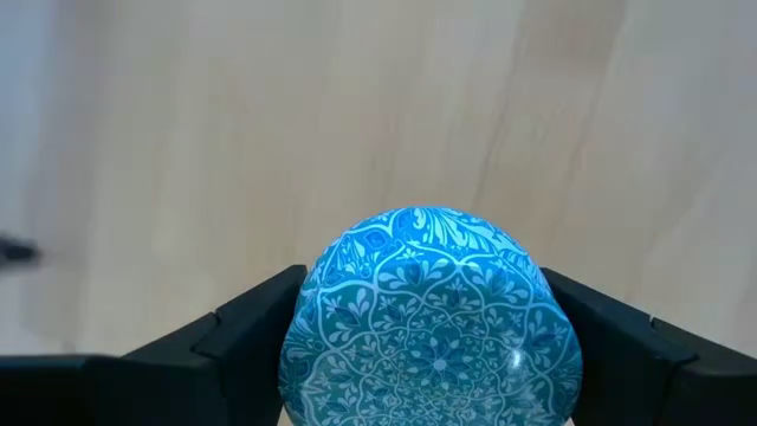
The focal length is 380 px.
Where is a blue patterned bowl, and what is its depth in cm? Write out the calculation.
Location: (432, 342)
Opposite edges: (295, 317), (565, 317)
Size in pixels = 565 − 295 = 270 px
Physical size ≈ 5.4 cm
Depth = focal length × physical size / size in pixels = 380 × 5.4 / 270 = 7.6 cm
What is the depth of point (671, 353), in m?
0.061
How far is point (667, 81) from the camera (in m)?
0.180
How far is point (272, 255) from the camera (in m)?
0.224
